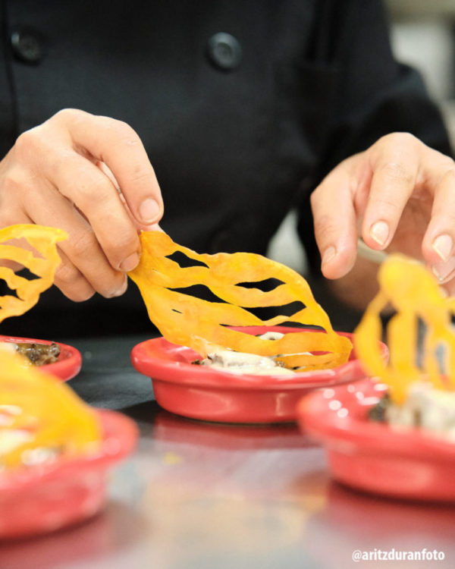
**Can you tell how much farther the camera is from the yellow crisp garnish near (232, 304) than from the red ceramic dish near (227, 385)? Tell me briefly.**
Roughly 95 mm.

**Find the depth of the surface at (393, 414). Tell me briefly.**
Its depth is about 474 mm.

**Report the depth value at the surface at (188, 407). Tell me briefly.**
The depth is 579 mm.

